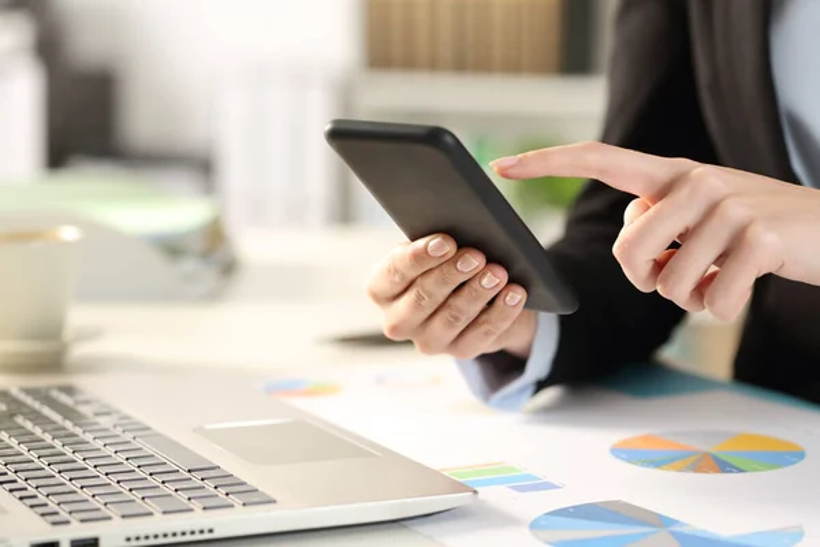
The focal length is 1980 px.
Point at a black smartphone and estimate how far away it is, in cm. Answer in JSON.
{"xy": [448, 198], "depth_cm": 91.0}
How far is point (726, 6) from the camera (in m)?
1.162
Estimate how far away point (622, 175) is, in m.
0.906
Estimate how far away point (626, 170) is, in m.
0.904
